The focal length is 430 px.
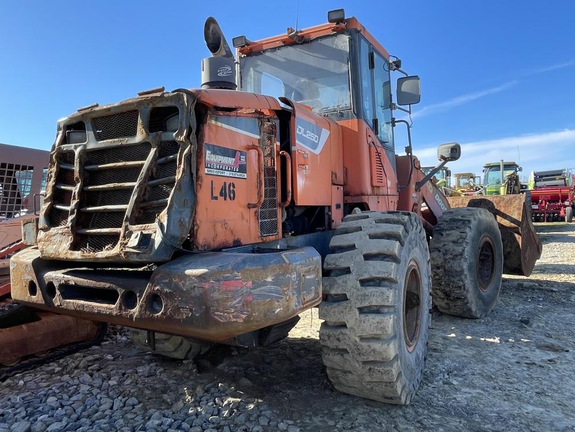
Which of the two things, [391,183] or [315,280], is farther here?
[391,183]

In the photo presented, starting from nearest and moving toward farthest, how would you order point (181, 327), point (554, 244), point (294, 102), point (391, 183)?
point (181, 327)
point (294, 102)
point (391, 183)
point (554, 244)

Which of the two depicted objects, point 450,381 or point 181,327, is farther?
point 450,381

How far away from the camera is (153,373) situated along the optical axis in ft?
12.7

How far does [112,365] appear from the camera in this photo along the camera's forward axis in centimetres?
413

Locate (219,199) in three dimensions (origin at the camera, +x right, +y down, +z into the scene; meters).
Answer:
(-0.44, -0.11, 2.75)

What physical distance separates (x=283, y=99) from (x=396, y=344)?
2.01 meters

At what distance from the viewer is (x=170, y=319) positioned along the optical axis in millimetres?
2370

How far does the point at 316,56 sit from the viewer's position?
4.39 meters

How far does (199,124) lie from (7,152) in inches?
162

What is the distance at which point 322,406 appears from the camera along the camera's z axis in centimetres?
319

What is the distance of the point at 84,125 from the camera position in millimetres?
3155

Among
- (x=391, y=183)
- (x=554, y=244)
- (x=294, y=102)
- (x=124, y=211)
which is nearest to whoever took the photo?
(x=124, y=211)

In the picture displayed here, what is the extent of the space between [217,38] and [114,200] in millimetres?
1815

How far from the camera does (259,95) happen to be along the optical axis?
3.15 m

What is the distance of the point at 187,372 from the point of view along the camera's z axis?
12.8 ft

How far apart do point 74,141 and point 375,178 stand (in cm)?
280

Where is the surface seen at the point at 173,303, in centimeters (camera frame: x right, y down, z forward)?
(-63, 48, 235)

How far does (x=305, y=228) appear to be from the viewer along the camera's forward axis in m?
3.85

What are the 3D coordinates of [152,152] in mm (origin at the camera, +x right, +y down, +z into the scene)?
(-849, -399, 2686)

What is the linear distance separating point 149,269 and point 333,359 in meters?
1.42

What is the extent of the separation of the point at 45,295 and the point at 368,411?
7.86 ft

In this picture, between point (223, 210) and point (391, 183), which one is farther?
point (391, 183)
